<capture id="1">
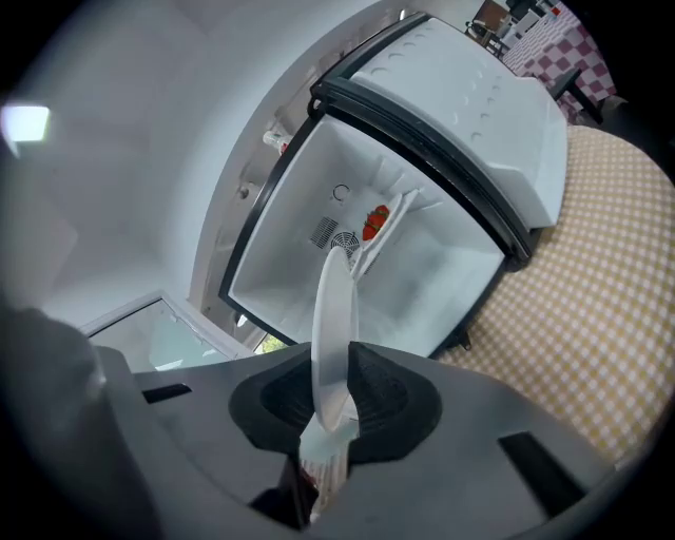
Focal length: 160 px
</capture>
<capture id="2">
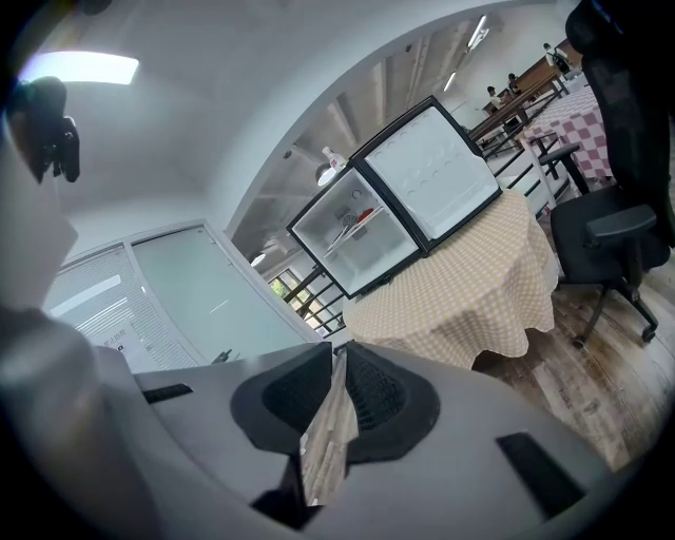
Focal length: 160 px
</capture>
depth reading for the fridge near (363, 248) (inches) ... 35.1
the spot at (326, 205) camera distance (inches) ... 29.6
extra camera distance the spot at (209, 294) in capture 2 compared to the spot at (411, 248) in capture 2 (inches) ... 30.4
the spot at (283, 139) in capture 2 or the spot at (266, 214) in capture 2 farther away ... spot at (266, 214) in capture 2
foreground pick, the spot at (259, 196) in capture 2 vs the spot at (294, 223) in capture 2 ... spot at (294, 223) in capture 2
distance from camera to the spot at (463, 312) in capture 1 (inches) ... 10.8
